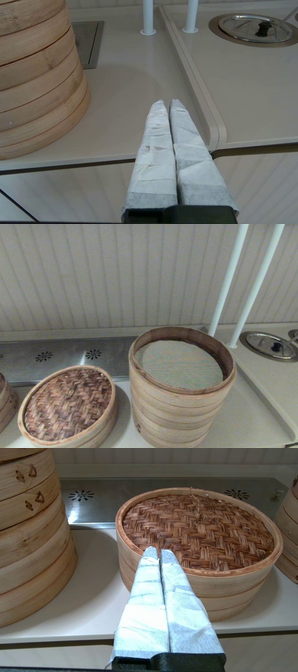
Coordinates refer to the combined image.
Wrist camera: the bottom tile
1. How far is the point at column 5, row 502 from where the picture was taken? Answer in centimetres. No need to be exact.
23 cm
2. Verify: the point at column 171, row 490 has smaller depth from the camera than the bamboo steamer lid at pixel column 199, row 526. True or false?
false
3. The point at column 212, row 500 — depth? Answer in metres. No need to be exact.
0.44 m
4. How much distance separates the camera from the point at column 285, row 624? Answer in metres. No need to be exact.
0.34 m
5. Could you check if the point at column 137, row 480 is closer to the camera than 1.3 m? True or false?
true
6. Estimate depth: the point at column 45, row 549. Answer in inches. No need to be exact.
12 in
